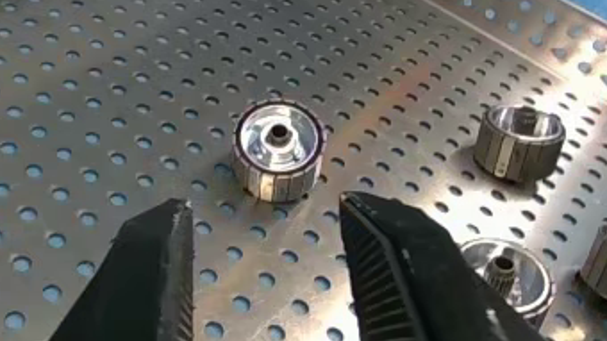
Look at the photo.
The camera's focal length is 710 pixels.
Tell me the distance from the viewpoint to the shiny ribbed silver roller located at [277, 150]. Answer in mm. 280 millimetres
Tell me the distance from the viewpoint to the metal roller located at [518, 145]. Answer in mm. 313 millimetres
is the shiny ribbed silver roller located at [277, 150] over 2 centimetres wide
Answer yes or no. yes
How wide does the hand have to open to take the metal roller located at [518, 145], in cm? 3.5 centimetres
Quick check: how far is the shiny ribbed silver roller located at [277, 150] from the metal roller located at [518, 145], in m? 0.116 metres
